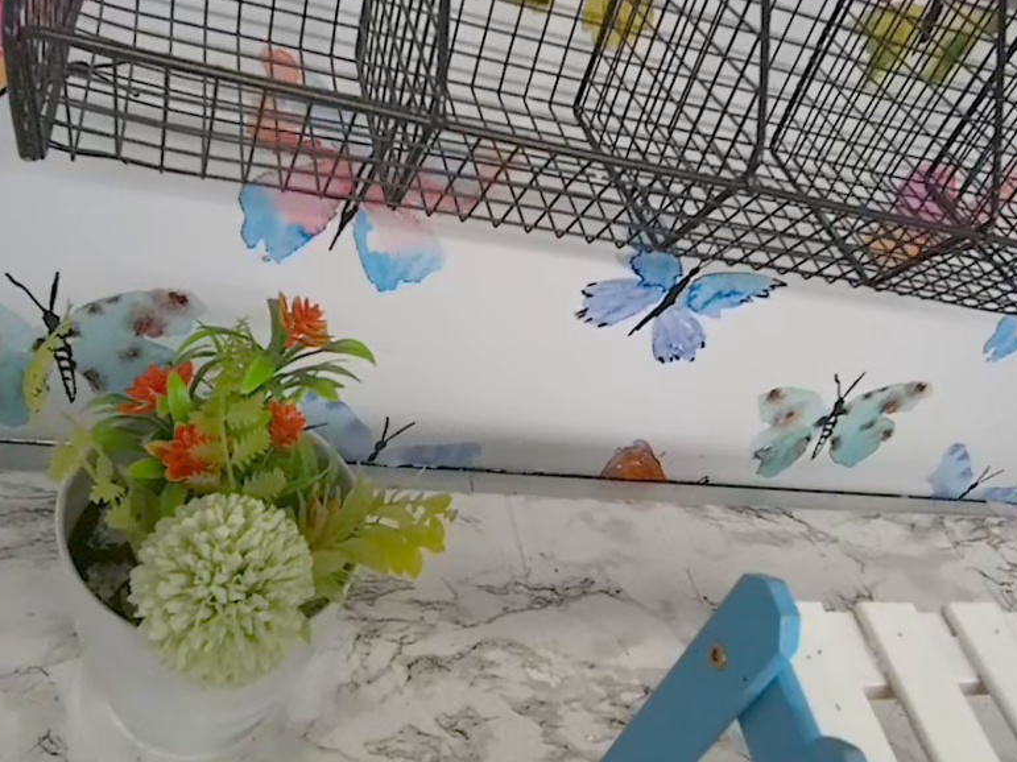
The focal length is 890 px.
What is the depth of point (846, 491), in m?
0.77
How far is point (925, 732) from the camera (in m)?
0.21
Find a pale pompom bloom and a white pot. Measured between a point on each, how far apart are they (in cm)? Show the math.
Pale pompom bloom: pixel (226, 555), depth ≈ 31.1 cm
White pot: pixel (190, 720), depth ≈ 38.9 cm
Offset across the image ≈ 9.1 cm
Depth offset = 38.9 − 31.1 = 7.8 cm
Straight-line distance = √(offset across the image² + depth offset²) = √(9.1² + 7.8²) = 12.0 cm
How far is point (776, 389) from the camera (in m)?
0.66
